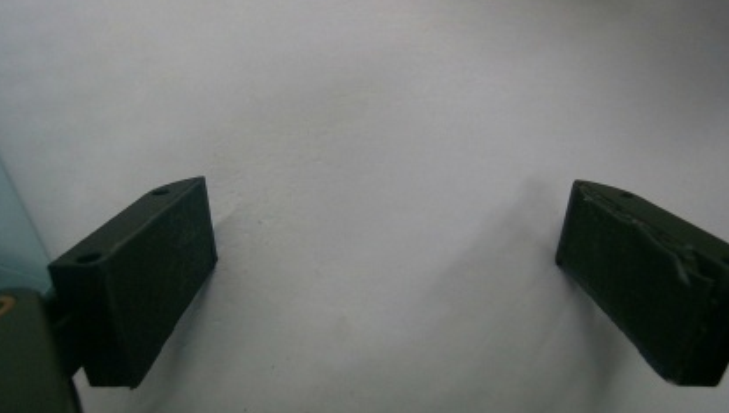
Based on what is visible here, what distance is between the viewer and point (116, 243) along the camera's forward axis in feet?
0.20

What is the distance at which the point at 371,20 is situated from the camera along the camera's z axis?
13.6cm

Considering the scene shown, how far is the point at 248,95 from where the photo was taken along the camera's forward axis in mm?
120

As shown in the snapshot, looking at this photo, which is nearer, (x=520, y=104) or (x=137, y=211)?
(x=137, y=211)

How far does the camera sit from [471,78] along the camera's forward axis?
0.13 metres

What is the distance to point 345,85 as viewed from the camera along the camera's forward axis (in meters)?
0.12

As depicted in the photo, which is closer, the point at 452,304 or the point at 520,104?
the point at 452,304

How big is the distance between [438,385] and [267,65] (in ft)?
0.35

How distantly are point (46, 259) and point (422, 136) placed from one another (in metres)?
0.10

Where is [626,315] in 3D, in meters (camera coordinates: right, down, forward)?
(0.048, 0.020, 0.069)

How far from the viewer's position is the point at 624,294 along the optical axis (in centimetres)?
7.0

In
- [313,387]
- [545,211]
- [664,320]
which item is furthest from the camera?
[545,211]

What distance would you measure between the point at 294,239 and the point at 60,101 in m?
0.09

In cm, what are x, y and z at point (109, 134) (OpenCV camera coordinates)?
(-7.6, -2.2, 11.3)

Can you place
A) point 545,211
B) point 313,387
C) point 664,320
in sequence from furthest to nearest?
point 545,211 → point 313,387 → point 664,320

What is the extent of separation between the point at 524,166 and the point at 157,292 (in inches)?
3.92

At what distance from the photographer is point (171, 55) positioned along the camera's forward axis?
127mm

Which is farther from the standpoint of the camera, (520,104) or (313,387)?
(520,104)

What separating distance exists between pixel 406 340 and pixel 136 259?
60 millimetres

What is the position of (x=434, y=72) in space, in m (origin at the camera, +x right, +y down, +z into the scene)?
(0.023, -0.044, 0.127)

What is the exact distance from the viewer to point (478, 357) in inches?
3.55

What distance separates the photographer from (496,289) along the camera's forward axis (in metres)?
0.10

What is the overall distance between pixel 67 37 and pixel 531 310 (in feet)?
0.55
